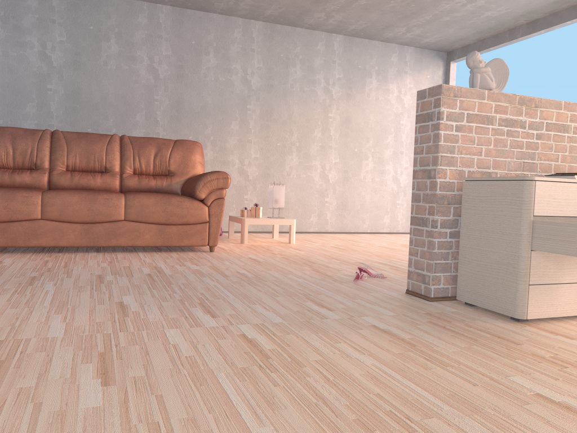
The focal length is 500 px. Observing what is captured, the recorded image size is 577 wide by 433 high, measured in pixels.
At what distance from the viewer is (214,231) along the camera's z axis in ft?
13.1

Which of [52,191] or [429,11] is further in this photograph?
[429,11]

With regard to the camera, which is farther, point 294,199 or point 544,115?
point 294,199

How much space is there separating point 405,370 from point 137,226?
276 cm

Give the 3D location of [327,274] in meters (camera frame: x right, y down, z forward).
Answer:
(0.24, 0.36, 3.15)

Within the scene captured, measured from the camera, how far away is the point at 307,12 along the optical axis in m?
5.47

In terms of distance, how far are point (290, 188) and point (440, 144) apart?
3721 millimetres

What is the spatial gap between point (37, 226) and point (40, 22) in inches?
102

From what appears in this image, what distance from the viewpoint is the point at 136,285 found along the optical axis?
8.41ft

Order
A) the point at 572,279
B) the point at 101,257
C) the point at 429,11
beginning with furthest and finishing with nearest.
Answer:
the point at 429,11, the point at 101,257, the point at 572,279

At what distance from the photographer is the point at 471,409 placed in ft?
3.99

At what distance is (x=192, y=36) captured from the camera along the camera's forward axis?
554 centimetres

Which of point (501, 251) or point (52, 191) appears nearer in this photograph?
point (501, 251)

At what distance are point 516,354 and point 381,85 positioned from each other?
5257mm

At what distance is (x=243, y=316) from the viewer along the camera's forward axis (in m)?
2.03

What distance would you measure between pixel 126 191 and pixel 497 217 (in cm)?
314

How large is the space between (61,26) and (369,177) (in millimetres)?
3900

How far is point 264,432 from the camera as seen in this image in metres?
1.06

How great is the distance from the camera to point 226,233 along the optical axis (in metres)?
5.80

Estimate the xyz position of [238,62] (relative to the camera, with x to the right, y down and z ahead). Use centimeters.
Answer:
(-57, -177, 575)

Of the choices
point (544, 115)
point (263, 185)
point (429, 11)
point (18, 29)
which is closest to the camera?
point (544, 115)

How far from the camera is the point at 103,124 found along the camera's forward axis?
5.26 metres

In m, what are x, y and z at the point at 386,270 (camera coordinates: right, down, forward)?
(0.66, 0.37, 3.39)
